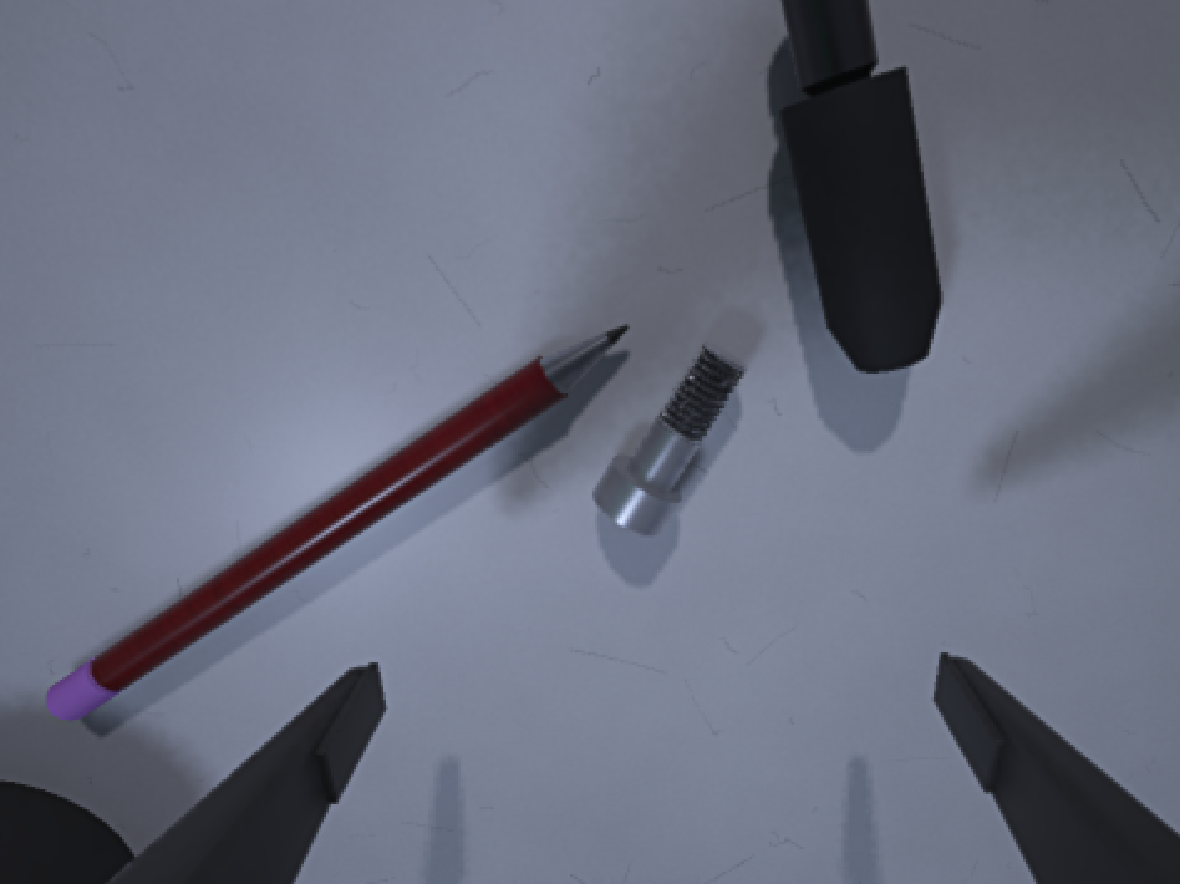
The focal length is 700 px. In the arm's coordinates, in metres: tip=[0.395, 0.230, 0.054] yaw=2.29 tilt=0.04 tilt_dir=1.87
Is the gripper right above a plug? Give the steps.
Plug: at (857, 170)
Spot straight below the gripper: (651, 557)
Offset right in the picture ≈ 0.025 m
Offset up in the picture ≈ 0.060 m
Picture right, in the arm's axes = (cos(yaw), sin(yaw)) = (cos(2.29), sin(2.29)) = (-0.659, 0.752)
Picture up, in the arm's axes = (-sin(yaw), cos(yaw)) = (-0.752, -0.659)
Move = offset right · picture right + offset up · picture up = 0.025 · (-0.659, 0.752) + 0.060 · (-0.752, -0.659) = (-0.062, -0.021) m
Target = tip + move = (0.395, 0.230) + (-0.062, -0.021) = (0.333, 0.209) m
Distance to move = √((-0.062)² + (-0.021)²) = 0.065 m
Lined up (within 0.02 m)? 0.065 ≥ 0.02, so no
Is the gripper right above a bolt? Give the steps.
Bolt: at (668, 446)
Spot straight below the gripper: (651, 557)
Offset right in the picture ≈ 0.003 m
Offset up in the picture ≈ 0.024 m
Picture right, in the arm's axes = (cos(yaw), sin(yaw)) = (cos(2.29), sin(2.29)) = (-0.659, 0.752)
Picture up, in the arm's axes = (-sin(yaw), cos(yaw)) = (-0.752, -0.659)
Move = offset right · picture right + offset up · picture up = 0.003 · (-0.659, 0.752) + 0.024 · (-0.752, -0.659) = (-0.020, -0.014) m
Target = tip + move = (0.395, 0.230) + (-0.020, -0.014) = (0.375, 0.216) m
Distance to move = √((-0.020)² + (-0.014)²) = 0.024 m
Lined up (within 0.02 m)? 0.024 ≥ 0.02, so no
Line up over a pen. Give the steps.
Pen: at (329, 524)
Spot straight below the gripper: (651, 557)
Offset right in the picture ≈ -0.048 m
Offset up in the picture ≈ 0.012 m
Picture right, in the arm's axes = (cos(yaw), sin(yaw)) = (cos(2.29), sin(2.29)) = (-0.659, 0.752)
Picture up, in the arm's axes = (-sin(yaw), cos(yaw)) = (-0.752, -0.659)
Move = offset right · picture right + offset up · picture up = -0.048 · (-0.659, 0.752) + 0.012 · (-0.752, -0.659) = (0.023, -0.044) m
Target = tip + move = (0.395, 0.230) + (0.023, -0.044) = (0.418, 0.186) m
Distance to move = √(0.023² + (-0.044)²) = 0.050 m
Lined up before the move (within 0.02 m)? 0.050 ≥ 0.02, so no
